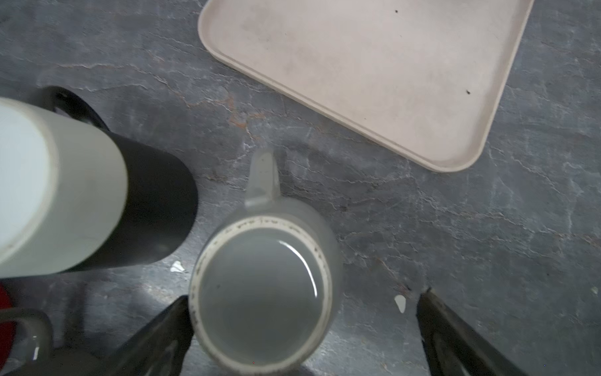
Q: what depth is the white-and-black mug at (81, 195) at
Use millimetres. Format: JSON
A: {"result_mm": 99}
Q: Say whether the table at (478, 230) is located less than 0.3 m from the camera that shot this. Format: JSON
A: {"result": true}
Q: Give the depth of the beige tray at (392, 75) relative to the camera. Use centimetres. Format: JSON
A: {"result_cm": 20.5}
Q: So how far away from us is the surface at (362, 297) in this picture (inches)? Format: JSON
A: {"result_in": 7.1}
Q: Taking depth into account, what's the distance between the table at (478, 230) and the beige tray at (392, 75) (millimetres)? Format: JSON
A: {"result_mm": 149}
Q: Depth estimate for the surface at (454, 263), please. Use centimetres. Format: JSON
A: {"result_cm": 18.5}
